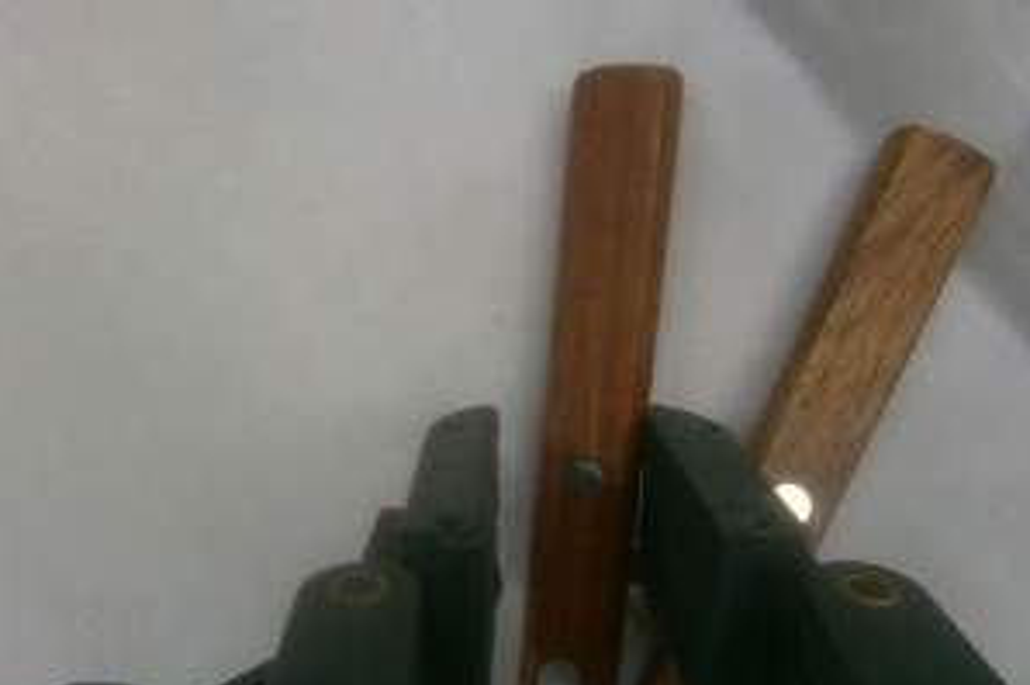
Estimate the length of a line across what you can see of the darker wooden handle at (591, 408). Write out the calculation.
True span: about 1.3 cm
Edge pixels: (548, 405), (641, 413)
Span in the image = sqrt((641 - 548)^2 + (413 - 405)^2) = 93 px
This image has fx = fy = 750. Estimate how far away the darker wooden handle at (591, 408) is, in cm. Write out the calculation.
Depth = focal length * true span / span in the image = 750 * 1.3 / 93 = 10.5 cm
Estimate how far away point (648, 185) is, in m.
0.107
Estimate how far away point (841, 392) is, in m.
0.106
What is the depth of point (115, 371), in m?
0.116
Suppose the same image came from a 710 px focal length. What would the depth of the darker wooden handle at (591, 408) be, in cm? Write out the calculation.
Depth = focal length * true span / span in the image = 710 * 1.3 / 93 = 9.9 cm
